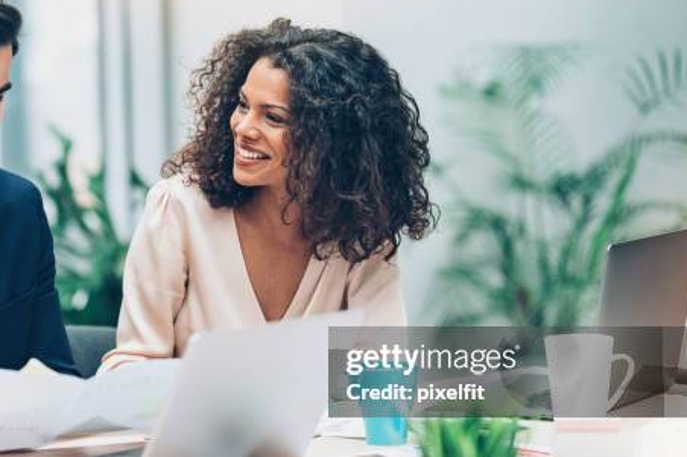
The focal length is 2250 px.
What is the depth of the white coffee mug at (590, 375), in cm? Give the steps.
Edge pixels: (547, 371), (635, 371)
Real size ≈ 8.4 cm
Size in the image = 635 - 547 = 88 px
Depth = focal length * real size / size in the image = 2250 * 8.4 / 88 = 214.8 cm
